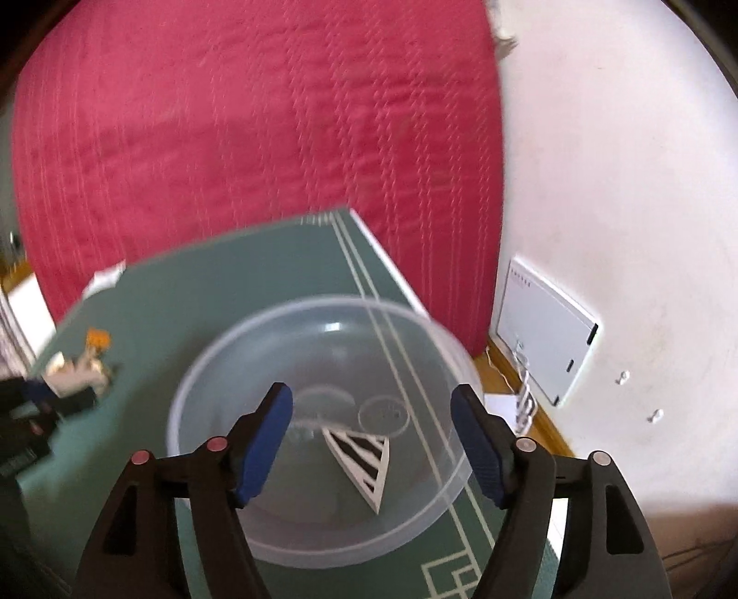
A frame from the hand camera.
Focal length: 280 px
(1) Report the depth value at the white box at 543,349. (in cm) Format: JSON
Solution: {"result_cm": 76.1}
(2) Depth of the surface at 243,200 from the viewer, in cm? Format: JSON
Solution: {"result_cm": 62.7}
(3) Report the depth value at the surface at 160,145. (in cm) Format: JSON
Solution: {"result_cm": 47.8}
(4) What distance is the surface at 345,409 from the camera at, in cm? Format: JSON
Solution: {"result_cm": 20.7}
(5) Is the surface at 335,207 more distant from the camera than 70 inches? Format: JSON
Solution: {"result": false}
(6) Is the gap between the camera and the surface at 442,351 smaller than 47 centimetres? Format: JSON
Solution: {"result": true}
